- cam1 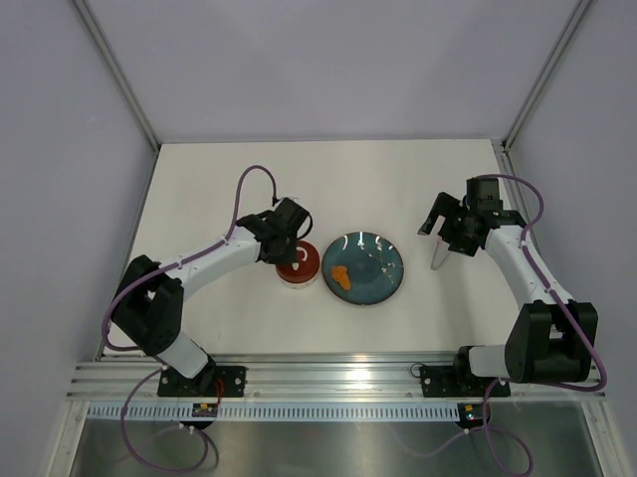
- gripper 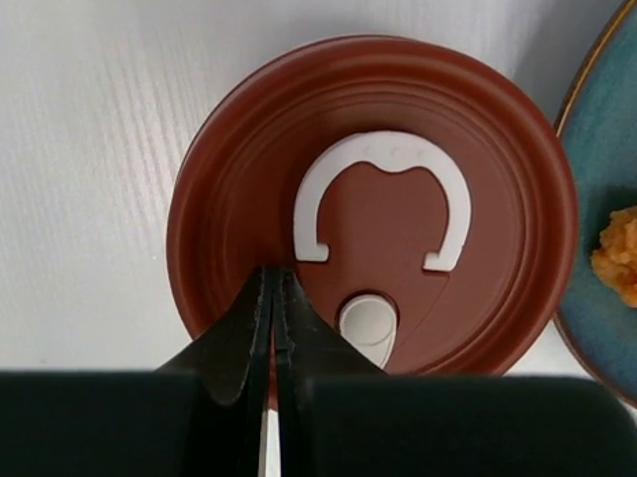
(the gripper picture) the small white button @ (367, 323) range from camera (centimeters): 15
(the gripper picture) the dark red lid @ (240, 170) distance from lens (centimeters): 14
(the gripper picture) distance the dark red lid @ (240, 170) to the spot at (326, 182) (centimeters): 2
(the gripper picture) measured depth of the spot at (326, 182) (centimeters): 14
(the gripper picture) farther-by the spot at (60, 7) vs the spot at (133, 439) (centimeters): 14
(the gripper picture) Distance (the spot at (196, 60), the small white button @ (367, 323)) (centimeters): 11
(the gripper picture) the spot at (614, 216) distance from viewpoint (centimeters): 19
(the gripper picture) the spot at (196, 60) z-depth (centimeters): 19
